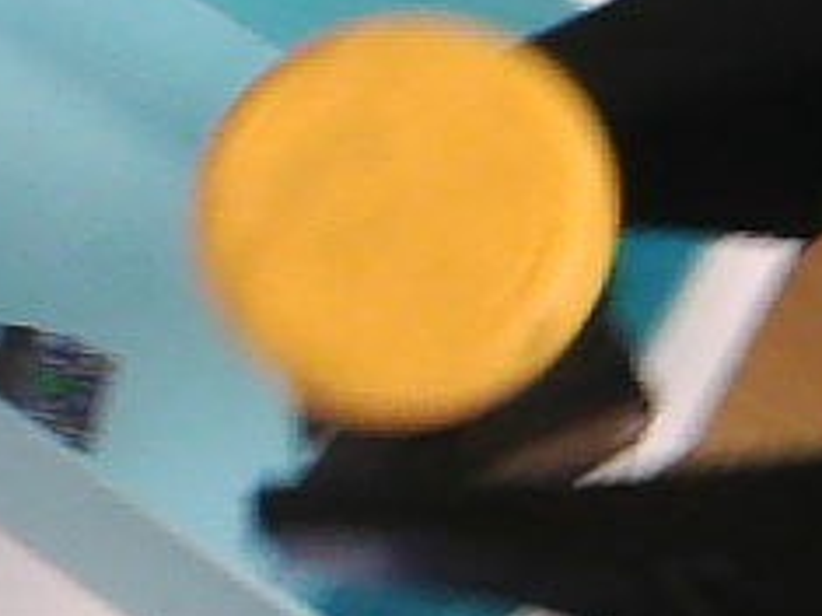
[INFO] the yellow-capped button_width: 3.7 centimeters
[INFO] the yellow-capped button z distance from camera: 15.2 centimeters
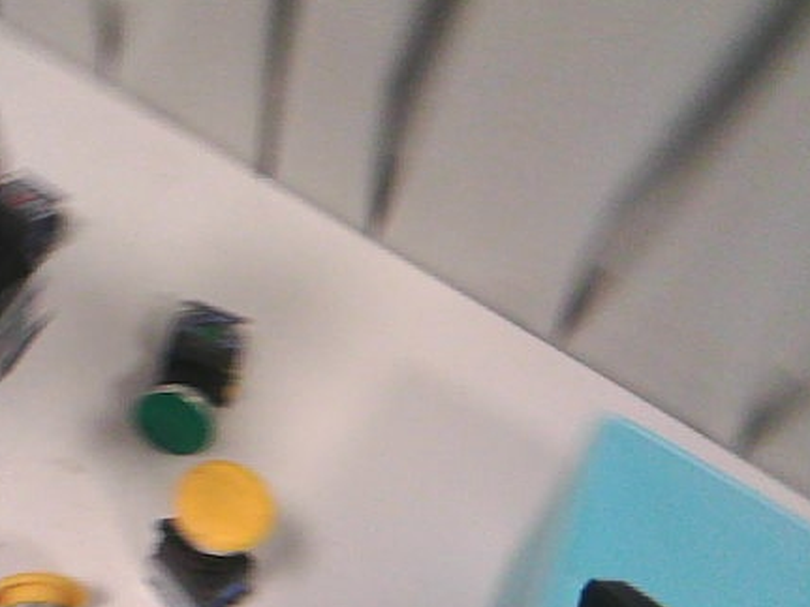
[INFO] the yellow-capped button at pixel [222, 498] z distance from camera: 34.7 centimeters
